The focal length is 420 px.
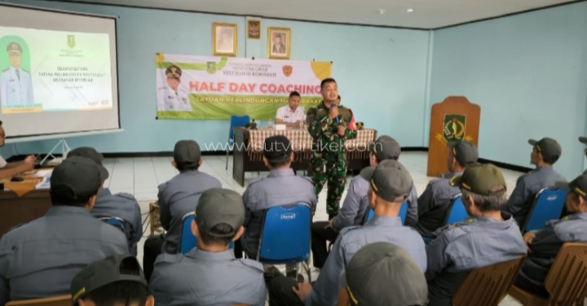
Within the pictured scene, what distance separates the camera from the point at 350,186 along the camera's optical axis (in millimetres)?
2668

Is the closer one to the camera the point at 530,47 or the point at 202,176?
the point at 202,176

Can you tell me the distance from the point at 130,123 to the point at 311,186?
6429mm

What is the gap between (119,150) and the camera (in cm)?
812

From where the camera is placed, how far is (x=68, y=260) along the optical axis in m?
1.49

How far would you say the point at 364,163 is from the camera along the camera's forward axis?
21.8ft

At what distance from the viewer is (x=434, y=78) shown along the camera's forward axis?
988 cm

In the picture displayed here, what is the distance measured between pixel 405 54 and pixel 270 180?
320 inches

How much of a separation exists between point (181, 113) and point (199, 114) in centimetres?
35

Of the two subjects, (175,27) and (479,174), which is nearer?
(479,174)

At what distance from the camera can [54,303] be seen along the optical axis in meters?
1.23

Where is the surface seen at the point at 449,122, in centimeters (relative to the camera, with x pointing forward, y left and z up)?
(680, -255, 50)

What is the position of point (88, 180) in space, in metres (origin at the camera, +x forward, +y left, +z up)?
(1.75, 0.86, -0.12)

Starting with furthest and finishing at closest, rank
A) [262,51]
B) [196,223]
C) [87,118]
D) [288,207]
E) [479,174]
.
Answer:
[262,51] → [87,118] → [288,207] → [479,174] → [196,223]

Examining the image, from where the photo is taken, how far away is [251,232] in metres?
2.59

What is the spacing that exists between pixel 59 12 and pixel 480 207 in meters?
5.75

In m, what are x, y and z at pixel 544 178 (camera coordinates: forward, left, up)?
(3.00, -1.81, -0.19)

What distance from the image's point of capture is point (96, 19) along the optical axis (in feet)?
19.8

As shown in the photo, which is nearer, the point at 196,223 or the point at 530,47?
the point at 196,223

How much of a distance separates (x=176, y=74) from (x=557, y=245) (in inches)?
290

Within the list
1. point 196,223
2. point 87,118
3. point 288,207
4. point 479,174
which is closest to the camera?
point 196,223

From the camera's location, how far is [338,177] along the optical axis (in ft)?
13.5

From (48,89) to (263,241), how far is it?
180 inches
